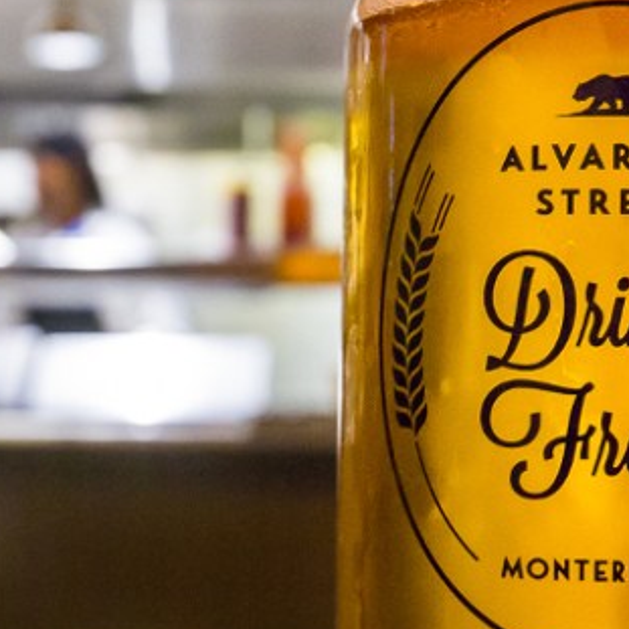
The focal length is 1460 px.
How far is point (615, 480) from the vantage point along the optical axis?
32cm

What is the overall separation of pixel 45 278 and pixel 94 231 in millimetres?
499

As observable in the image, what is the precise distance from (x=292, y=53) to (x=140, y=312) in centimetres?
99

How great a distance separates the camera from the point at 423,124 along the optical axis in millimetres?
344

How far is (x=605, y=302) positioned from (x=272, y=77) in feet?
15.1

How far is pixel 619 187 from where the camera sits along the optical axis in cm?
32

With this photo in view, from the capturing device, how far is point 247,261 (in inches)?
152

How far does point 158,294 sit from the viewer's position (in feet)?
15.8

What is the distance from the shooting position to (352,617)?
361 mm

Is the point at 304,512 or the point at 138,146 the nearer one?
the point at 304,512

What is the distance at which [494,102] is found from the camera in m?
0.33

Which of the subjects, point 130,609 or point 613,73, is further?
point 130,609

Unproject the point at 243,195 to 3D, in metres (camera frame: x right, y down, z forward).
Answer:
(-0.20, -0.33, 4.10)

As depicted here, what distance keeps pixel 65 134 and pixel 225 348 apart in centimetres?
86

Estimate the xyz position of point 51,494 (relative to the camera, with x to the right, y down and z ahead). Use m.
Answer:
(-0.67, 0.46, 3.77)

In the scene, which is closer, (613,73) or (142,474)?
(613,73)

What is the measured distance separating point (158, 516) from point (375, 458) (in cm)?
346

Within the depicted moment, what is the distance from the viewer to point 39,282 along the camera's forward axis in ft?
14.1

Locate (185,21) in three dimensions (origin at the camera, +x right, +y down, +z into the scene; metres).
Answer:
(-0.43, -0.97, 4.87)

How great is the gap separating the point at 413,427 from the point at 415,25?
0.10m

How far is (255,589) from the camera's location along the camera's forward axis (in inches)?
145

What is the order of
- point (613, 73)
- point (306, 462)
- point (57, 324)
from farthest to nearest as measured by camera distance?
point (57, 324) > point (306, 462) > point (613, 73)

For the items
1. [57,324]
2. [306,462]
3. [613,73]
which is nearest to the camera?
[613,73]
